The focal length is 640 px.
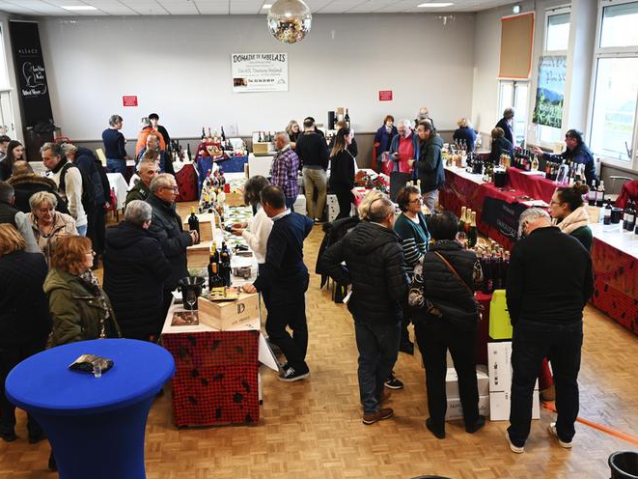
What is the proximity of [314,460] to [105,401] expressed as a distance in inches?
68.5

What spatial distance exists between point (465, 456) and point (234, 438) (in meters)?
1.43

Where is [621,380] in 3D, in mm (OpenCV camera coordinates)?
(2210, 1028, 4701)

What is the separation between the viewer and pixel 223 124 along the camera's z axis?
1336cm

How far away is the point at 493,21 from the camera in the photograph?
40.9 ft

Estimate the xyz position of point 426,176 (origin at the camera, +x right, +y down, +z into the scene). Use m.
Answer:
(1.26, -0.74, 7.50)

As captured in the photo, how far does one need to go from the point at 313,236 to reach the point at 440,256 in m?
5.31

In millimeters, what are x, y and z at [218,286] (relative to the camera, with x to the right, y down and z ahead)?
(-665, 310, 4208)

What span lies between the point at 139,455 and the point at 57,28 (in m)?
11.8

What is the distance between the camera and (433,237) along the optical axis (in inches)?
151

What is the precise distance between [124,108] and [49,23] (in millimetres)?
2103

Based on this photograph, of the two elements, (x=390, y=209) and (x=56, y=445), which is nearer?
(x=56, y=445)

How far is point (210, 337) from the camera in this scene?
3874 millimetres

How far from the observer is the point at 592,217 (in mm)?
6316

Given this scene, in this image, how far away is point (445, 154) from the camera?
35.0ft

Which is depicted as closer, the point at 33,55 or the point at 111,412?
the point at 111,412

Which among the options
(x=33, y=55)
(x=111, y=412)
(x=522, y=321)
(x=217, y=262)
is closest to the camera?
(x=111, y=412)

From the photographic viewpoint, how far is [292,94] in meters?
13.4

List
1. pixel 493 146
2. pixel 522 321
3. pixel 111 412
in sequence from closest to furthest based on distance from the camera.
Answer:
pixel 111 412 < pixel 522 321 < pixel 493 146

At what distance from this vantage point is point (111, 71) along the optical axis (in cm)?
1286

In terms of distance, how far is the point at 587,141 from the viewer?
31.4 feet

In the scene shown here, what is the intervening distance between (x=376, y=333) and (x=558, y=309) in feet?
3.52

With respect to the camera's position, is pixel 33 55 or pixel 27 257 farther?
pixel 33 55
